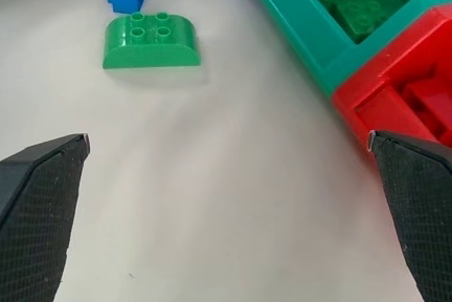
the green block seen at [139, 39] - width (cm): 3.4
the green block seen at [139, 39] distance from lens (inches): 9.9
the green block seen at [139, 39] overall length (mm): 56
